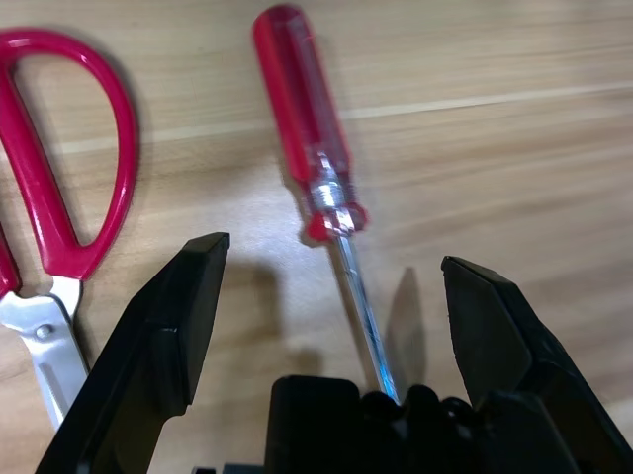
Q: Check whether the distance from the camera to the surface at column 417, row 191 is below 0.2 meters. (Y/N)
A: Y
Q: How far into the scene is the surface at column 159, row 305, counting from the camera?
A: about 8.1 centimeters
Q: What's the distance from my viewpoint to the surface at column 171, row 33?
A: about 14.6 centimeters
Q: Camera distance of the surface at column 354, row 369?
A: about 13.4 centimeters
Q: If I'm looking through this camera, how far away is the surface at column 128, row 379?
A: about 6.6 centimeters
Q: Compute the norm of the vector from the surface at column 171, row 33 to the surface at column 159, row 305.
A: about 11.4 centimeters
